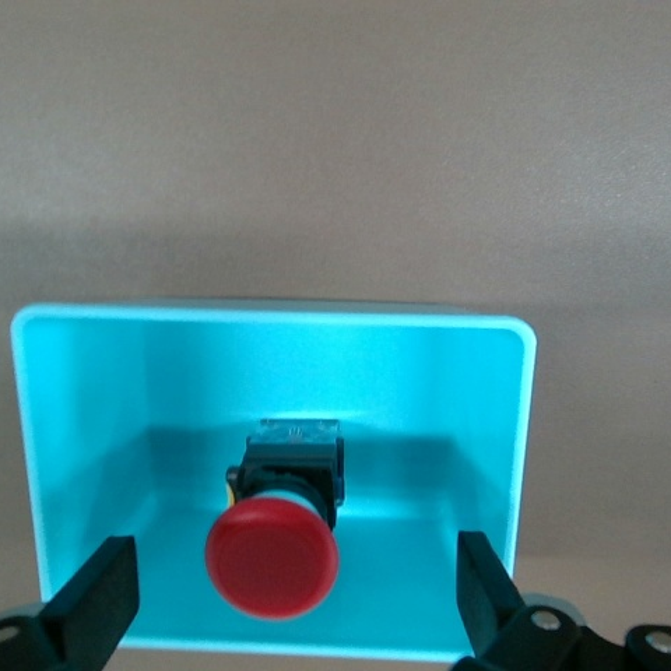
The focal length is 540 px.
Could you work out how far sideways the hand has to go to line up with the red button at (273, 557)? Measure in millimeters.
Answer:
7 mm left
